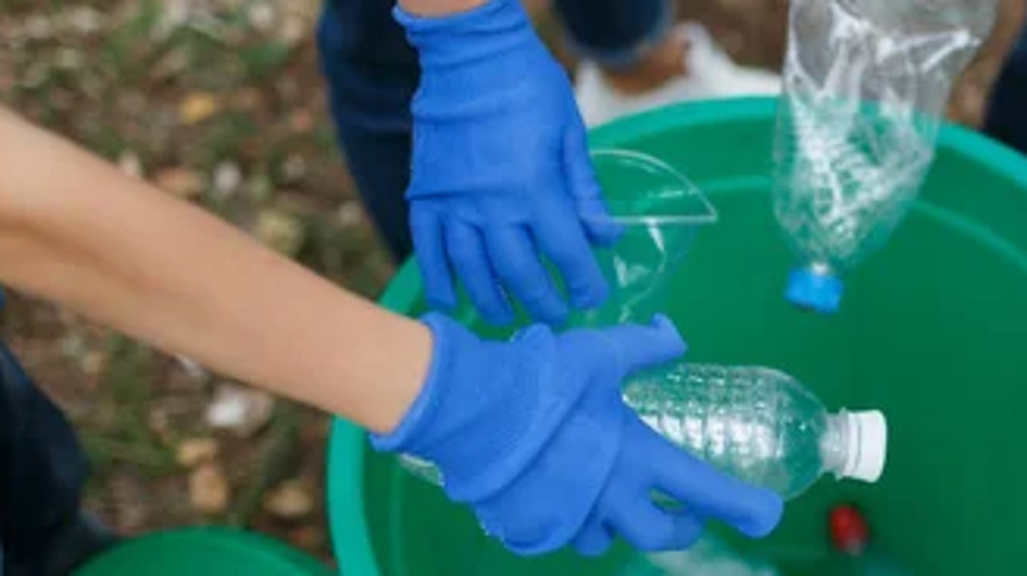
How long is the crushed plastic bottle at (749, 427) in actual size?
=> 24.0 centimetres
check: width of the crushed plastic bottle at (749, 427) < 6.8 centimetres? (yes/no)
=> yes
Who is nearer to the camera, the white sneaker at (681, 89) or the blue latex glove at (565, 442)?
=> the blue latex glove
